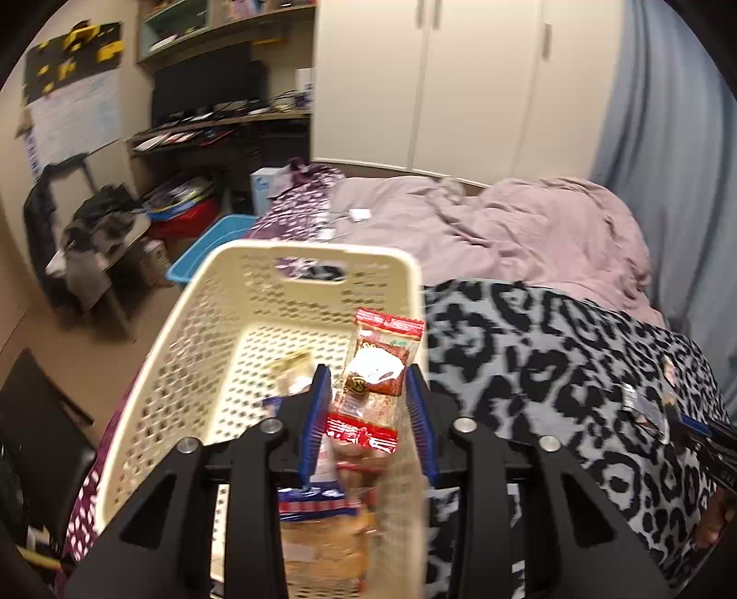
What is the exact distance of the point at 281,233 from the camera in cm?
85.9

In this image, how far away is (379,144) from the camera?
1.094 metres

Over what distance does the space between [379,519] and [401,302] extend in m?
0.182

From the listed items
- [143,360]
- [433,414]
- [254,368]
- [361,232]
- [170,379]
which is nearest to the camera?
[433,414]

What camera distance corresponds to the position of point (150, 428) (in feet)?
0.474

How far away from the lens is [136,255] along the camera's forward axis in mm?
1160

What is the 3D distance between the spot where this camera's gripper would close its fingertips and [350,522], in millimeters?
104

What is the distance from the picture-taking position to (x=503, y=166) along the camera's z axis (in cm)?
102.9

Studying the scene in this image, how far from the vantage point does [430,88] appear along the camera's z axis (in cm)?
87.3

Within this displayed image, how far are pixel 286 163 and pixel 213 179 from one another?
572 mm

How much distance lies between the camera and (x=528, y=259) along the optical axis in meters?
0.617

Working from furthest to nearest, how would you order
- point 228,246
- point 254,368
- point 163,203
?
point 163,203, point 254,368, point 228,246

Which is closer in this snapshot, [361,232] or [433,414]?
[433,414]

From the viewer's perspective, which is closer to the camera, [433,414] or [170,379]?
[433,414]

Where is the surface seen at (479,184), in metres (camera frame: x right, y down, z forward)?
(0.503, -0.521, 1.108)

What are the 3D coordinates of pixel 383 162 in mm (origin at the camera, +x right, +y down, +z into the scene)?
(79, -614, 1148)

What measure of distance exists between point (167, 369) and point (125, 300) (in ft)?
5.263

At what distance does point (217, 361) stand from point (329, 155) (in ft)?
3.844

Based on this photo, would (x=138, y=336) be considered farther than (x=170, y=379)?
Yes

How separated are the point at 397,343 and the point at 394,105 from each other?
117.2 centimetres

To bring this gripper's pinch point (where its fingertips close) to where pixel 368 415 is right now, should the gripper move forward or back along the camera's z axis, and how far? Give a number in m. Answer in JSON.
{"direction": "back", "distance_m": 0.018}

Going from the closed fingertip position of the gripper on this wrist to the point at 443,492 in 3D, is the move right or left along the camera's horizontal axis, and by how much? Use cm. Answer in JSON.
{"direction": "right", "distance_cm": 5.2}

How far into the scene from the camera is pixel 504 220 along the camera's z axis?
76.7cm

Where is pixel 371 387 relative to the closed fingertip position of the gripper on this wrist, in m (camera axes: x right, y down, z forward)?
(0.003, 0.002, -0.011)

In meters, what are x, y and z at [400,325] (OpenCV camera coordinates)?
(0.017, 0.012, 0.139)

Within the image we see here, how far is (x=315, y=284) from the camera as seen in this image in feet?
0.903

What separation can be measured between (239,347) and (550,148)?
133.1cm
